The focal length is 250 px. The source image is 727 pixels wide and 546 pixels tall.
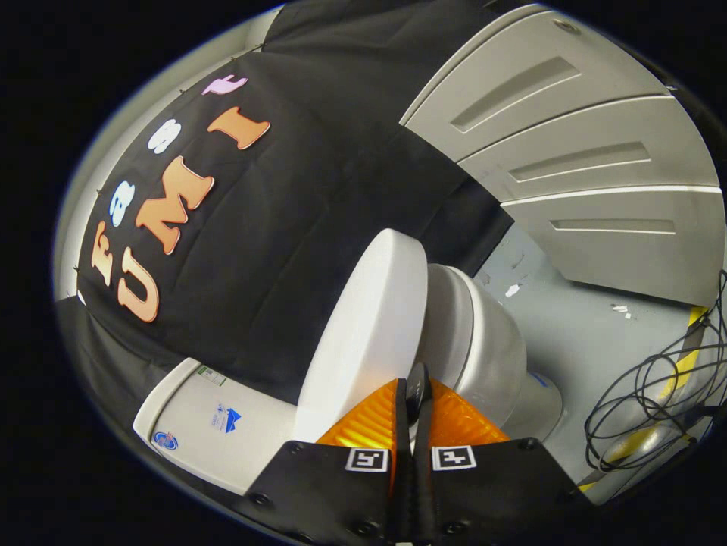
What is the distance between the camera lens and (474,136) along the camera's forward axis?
263 mm

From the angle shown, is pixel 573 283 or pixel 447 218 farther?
pixel 447 218

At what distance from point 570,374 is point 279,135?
1.279 m

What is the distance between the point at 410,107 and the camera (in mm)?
280

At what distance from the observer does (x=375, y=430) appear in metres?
0.086

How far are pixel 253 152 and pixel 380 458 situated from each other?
3.570 feet

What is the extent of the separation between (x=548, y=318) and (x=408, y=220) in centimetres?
65.2

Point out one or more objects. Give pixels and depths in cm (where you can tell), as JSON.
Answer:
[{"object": "cabinet doors", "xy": [588, 167], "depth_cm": 16.1}, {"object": "white toilet lid", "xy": [369, 333]}]

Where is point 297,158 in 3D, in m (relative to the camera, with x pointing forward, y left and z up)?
(0.849, 0.275, 0.501)

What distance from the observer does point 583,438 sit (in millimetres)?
208

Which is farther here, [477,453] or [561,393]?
[561,393]

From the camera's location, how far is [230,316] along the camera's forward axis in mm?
914

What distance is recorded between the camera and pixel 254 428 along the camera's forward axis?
35.4 cm

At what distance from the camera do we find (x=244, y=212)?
0.850 metres

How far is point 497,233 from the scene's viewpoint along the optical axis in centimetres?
93.7

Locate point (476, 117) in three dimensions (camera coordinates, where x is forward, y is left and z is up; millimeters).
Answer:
(222, -123, 222)

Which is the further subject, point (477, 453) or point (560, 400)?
point (560, 400)

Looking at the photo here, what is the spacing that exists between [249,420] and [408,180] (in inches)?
39.61
